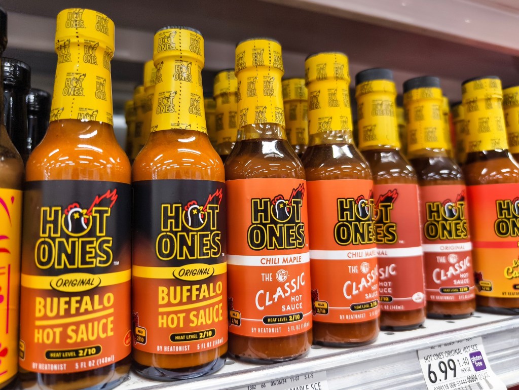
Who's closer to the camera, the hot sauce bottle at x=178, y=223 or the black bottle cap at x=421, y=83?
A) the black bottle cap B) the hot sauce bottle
B
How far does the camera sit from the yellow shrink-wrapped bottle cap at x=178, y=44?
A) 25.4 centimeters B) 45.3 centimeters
A
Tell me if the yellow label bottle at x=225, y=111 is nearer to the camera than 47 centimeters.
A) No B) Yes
B
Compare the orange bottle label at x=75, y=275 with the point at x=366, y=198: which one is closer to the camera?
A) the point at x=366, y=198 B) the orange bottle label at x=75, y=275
B
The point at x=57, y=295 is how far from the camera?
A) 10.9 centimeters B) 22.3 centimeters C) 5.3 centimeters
B
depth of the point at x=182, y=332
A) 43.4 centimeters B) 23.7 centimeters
B
